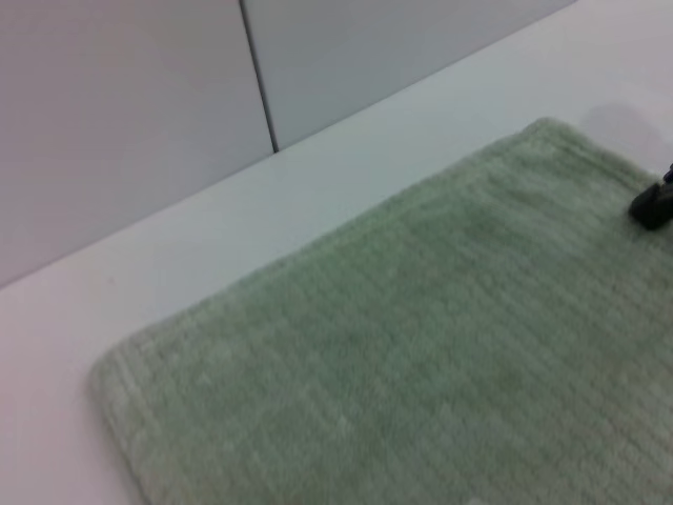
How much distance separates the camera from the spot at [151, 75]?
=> About 39.6 cm.
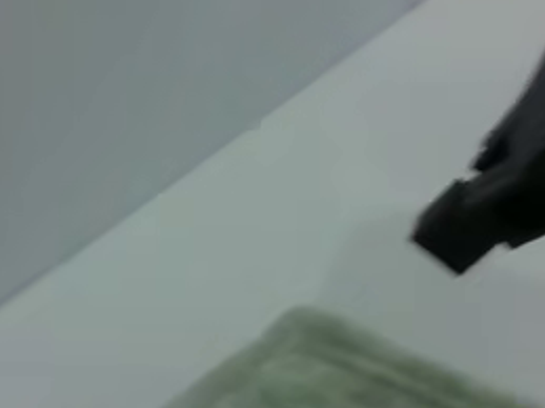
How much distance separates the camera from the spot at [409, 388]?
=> About 45.5 cm.
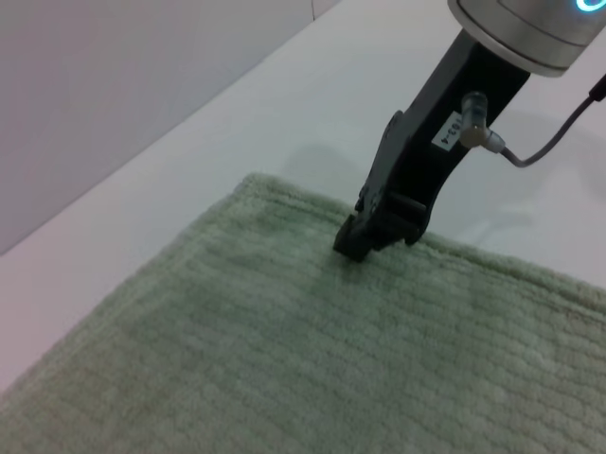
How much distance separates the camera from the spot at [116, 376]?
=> About 30.2 cm.
